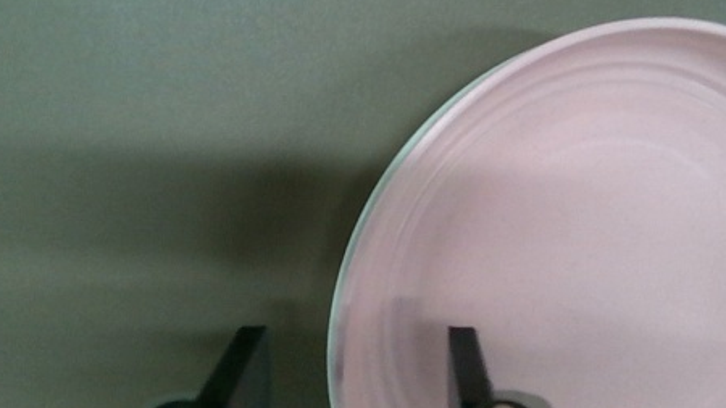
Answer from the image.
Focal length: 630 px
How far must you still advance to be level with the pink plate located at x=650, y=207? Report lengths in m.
0.059
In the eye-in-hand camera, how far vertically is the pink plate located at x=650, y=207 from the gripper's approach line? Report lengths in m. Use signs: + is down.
-0.028
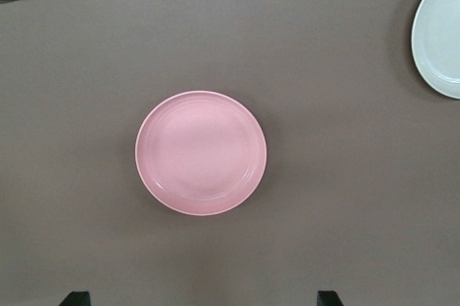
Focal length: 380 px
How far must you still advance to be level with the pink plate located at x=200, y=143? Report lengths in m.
0.436
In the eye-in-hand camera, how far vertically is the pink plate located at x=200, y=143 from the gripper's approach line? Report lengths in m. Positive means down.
-0.043
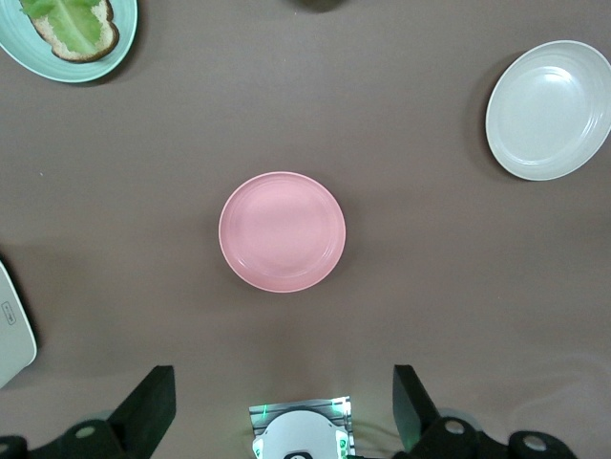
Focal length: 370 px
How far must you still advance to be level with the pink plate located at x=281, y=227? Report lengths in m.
0.438
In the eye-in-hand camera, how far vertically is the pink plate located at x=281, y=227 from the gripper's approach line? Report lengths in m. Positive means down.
-0.035
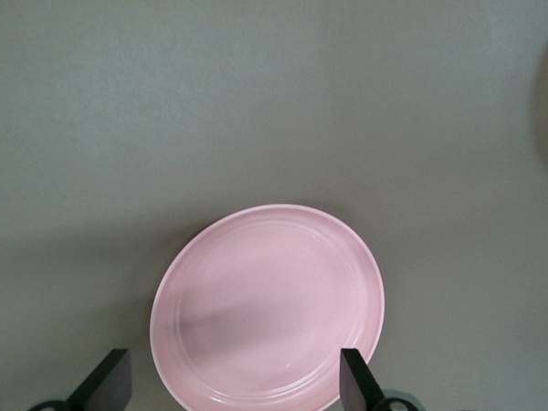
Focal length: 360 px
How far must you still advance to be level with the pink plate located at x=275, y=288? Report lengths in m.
0.143
